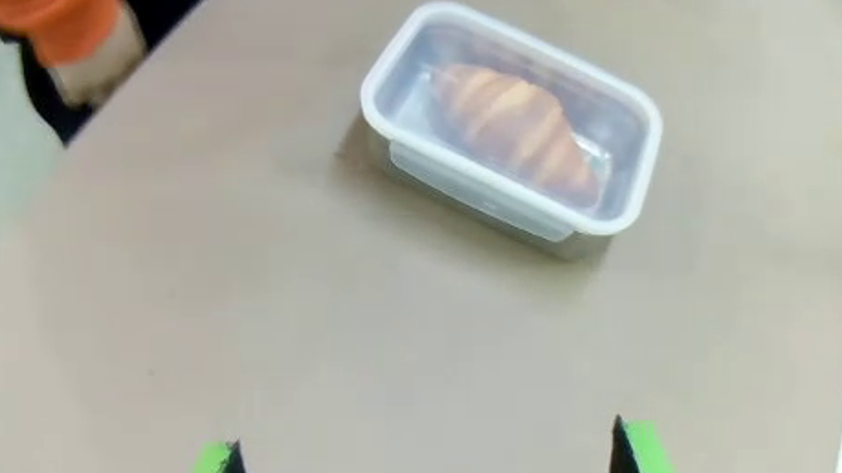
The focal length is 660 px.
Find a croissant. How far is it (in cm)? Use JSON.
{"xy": [501, 116], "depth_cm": 47.2}
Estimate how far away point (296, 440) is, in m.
0.36
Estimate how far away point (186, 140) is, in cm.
43.0
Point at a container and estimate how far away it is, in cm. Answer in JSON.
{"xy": [611, 120], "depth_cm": 46.2}
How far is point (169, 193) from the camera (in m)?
0.41
